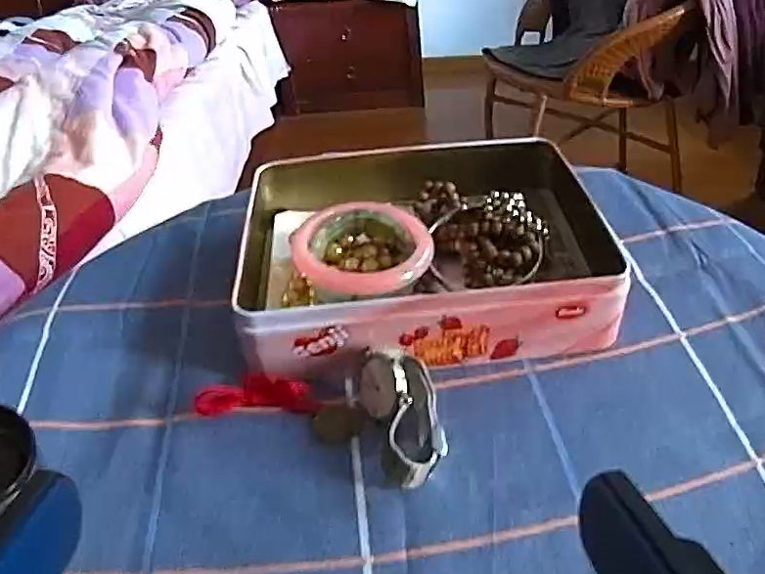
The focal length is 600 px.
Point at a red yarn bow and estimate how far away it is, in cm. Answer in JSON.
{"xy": [263, 390], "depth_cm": 28.9}
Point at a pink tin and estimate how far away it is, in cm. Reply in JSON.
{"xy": [573, 311], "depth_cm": 27.4}
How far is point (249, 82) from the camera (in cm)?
163.2
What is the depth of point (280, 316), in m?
0.28
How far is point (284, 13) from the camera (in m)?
1.96
